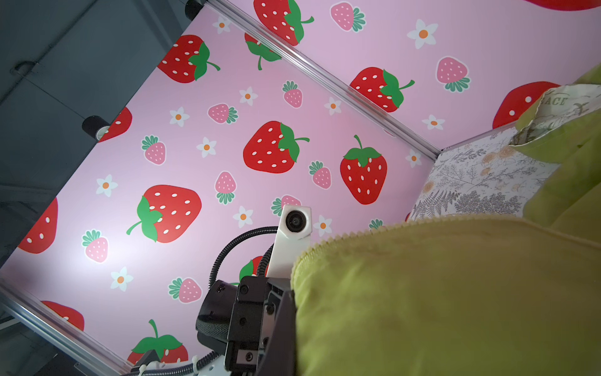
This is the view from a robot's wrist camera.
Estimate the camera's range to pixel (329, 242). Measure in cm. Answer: Maybe 11.5 centimeters.
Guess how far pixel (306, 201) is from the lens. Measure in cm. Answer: Depth: 70.1 centimeters.
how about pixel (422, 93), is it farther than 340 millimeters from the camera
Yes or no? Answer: yes
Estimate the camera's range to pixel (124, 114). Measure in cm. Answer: Approximately 68.1 centimeters.
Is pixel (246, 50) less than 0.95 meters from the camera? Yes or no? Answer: yes
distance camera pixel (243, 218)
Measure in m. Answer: Maybe 0.674 meters.
